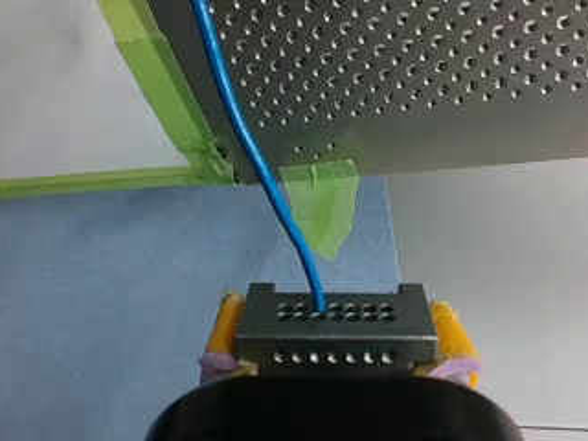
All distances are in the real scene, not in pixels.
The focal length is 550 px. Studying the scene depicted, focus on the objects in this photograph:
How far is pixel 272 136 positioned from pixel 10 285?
1.514ft

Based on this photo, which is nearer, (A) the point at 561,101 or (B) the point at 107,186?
(A) the point at 561,101

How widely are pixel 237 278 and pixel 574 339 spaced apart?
43.8 cm

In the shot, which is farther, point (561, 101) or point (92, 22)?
point (92, 22)

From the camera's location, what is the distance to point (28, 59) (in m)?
0.482

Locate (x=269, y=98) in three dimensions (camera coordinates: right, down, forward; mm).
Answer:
(-20, -98, 449)

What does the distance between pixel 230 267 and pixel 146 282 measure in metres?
0.112

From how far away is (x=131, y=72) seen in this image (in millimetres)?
461

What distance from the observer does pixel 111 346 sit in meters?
0.755

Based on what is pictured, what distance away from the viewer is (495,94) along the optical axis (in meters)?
0.400

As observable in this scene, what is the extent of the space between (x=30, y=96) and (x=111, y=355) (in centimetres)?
38.3

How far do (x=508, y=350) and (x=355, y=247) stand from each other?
250 mm

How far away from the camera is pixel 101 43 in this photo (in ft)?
1.465

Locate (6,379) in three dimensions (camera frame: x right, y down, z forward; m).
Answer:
(-0.397, 0.221, 0.790)

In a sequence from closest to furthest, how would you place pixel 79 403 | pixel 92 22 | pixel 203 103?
pixel 92 22, pixel 203 103, pixel 79 403

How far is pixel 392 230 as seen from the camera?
0.659 metres

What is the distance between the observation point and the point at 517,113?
0.407 meters

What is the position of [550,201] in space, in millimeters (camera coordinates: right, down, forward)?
(295, -22, 623)

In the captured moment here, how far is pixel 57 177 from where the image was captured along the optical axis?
59.6 cm

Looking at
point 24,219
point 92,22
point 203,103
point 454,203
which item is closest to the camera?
point 92,22

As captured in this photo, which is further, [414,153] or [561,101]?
[414,153]

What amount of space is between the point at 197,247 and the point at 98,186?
147mm

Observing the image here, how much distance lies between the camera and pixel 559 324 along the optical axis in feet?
2.242
